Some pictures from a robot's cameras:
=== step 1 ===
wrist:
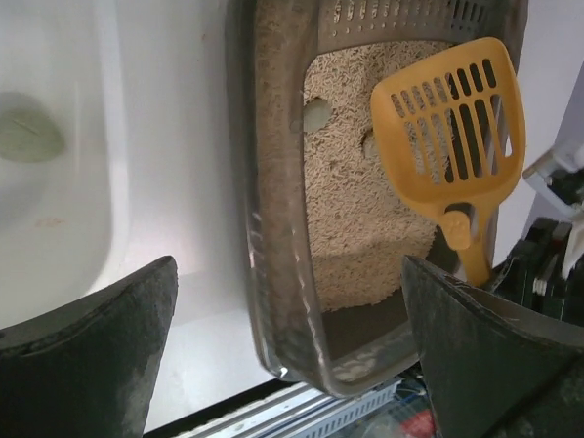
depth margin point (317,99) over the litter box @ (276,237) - 5.0 centimeters
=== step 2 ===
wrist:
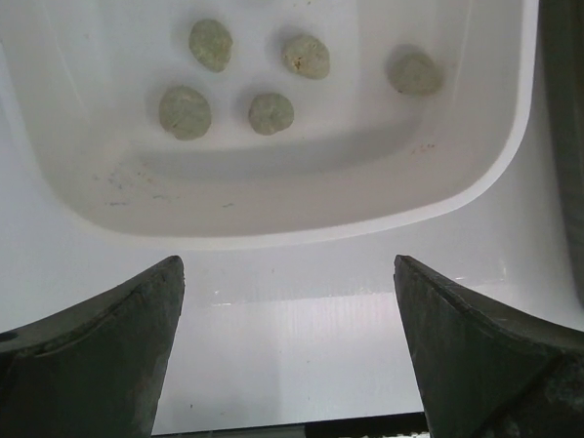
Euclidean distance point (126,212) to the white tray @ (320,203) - 12.2 centimeters
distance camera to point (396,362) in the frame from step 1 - 33.5 centimeters
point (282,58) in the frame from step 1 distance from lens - 19.8 centimeters
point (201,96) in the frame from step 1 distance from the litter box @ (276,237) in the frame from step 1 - 11.2 centimeters
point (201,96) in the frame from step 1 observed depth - 26.2 centimeters
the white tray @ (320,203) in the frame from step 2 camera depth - 25.4 centimeters
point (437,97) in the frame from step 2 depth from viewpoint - 26.9 centimeters
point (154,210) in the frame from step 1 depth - 27.4 centimeters
